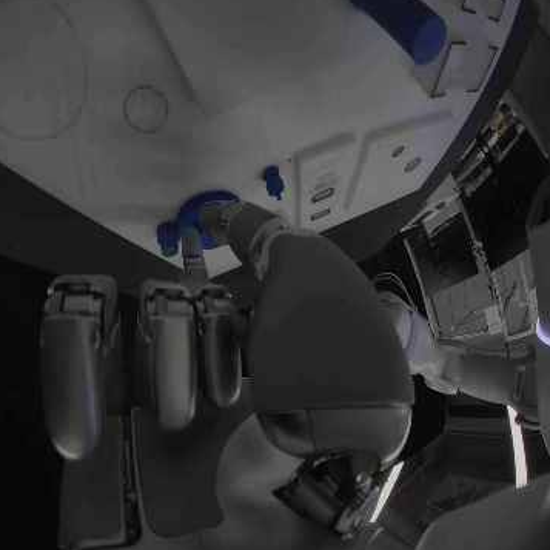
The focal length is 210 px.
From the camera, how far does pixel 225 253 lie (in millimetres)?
263

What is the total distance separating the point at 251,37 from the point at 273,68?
0.055ft

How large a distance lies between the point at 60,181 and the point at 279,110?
0.473ft

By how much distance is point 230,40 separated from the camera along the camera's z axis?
58 millimetres

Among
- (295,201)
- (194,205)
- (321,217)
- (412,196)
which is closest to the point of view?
(194,205)

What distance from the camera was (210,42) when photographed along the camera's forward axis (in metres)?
0.055

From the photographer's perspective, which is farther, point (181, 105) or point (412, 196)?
point (412, 196)

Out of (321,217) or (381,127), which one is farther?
(321,217)

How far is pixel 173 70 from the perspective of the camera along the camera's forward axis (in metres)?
0.067

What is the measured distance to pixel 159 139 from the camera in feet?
0.309

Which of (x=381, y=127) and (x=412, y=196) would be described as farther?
(x=412, y=196)

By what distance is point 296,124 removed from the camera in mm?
125

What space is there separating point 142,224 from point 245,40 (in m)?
0.142

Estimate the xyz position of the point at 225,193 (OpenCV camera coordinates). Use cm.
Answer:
(-3.9, -5.3, 15.8)

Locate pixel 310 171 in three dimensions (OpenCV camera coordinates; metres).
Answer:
(0.031, -0.068, 0.163)

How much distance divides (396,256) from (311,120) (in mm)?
1610

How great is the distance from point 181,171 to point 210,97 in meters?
0.059

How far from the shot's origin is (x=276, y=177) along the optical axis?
6.02 inches

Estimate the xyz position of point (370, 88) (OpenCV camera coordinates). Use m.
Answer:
(0.071, -0.100, 0.114)

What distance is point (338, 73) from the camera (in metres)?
0.099

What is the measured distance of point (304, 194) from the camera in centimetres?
19.1

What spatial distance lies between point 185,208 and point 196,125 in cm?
6.5

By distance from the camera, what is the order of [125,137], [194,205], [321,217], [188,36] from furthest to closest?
[321,217], [194,205], [125,137], [188,36]
